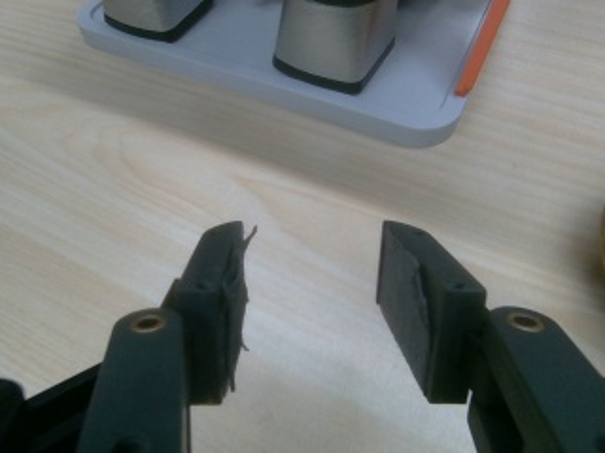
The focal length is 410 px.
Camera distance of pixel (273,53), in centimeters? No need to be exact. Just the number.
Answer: 22
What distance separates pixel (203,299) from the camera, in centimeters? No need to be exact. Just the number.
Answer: 7
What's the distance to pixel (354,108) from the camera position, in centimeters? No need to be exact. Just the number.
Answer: 20
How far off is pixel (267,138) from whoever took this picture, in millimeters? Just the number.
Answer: 204
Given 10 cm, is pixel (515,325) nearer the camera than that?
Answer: Yes
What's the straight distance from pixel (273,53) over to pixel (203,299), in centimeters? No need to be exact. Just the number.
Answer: 18
